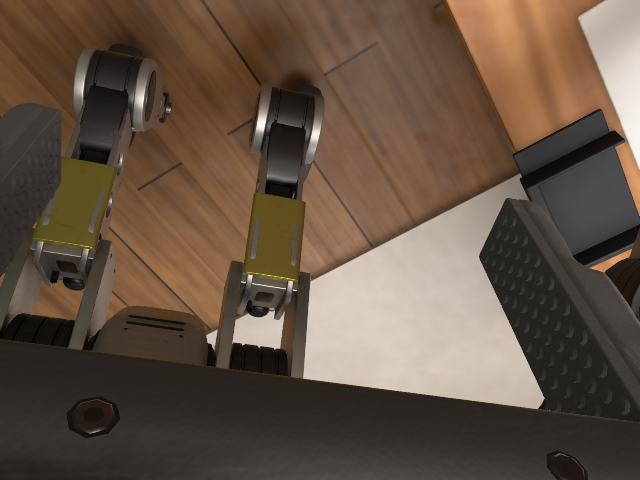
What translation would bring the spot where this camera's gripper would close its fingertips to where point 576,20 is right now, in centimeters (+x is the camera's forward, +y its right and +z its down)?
(36.5, 23.0, -17.8)

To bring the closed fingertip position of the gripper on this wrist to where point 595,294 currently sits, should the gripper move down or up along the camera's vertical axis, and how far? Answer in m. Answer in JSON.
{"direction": "down", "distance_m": 0.024}

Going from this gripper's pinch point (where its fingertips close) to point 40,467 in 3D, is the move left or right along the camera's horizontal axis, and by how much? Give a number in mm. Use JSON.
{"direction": "left", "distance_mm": 17}

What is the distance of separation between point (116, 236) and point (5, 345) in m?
1.504

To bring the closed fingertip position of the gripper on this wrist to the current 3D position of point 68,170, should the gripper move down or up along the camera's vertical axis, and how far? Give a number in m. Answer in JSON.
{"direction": "up", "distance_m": 0.070}

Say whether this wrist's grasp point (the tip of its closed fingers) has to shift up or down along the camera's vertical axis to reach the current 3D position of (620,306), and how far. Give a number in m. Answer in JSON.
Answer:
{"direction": "down", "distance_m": 0.026}

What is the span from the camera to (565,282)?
0.415 feet

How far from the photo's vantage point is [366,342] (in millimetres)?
1711

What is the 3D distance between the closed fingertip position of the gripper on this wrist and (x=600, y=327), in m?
0.078

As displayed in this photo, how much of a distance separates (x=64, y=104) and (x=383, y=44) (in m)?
0.699

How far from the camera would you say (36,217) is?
131mm

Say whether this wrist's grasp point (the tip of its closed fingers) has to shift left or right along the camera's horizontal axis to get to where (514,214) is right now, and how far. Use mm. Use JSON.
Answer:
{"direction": "right", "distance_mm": 57}

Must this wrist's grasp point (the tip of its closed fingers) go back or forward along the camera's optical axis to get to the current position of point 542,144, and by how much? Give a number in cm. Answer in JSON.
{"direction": "forward", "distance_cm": 42.5}

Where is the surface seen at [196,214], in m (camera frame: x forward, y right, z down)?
(1.465, -0.303, -0.063)

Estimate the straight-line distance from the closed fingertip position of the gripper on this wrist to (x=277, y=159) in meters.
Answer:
0.651

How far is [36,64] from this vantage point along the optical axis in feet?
4.074

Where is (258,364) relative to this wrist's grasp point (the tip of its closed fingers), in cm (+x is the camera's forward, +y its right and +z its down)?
(51.6, -6.1, 15.2)

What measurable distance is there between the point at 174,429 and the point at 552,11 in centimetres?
54.5

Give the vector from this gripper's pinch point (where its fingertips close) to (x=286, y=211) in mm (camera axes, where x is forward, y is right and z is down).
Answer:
(606, -35, -23)

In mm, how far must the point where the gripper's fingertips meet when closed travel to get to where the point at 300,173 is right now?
646
